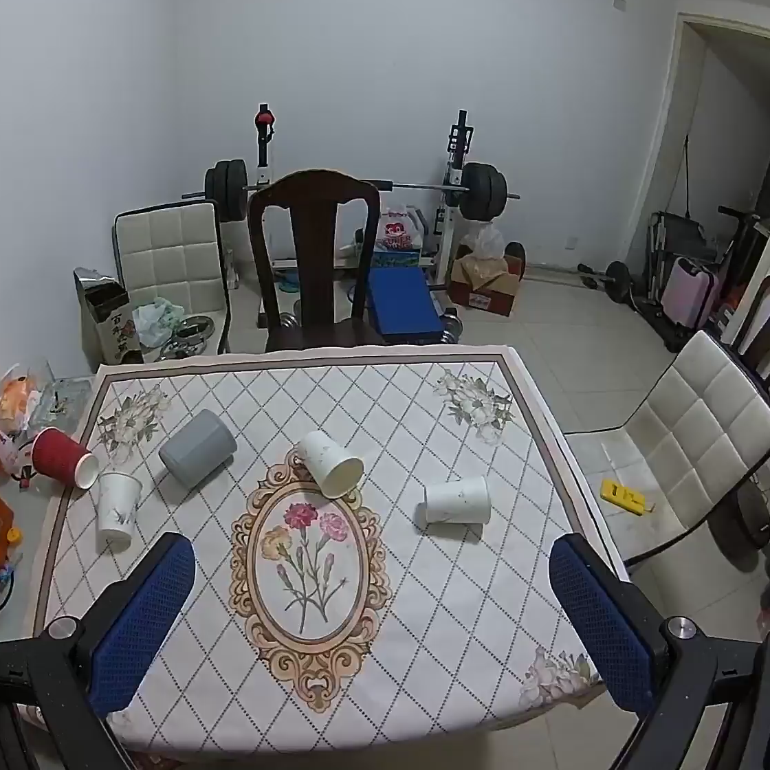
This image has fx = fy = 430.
(1) If the left and right halves of the photo were swapped, would the grey cup @ <205, 442> end up in the right half?
Solution: yes
(2) Along the image's horizontal, which way should someone push the grey cup @ <205, 442> to move it toward the white paper cup @ <339, 470>, right or left?
Solution: right
(3) A guess about which side of the white paper cup @ <339, 470> the red paper cup @ <60, 458> is on turned out correct. Which side was guessed, left or right?
Solution: left
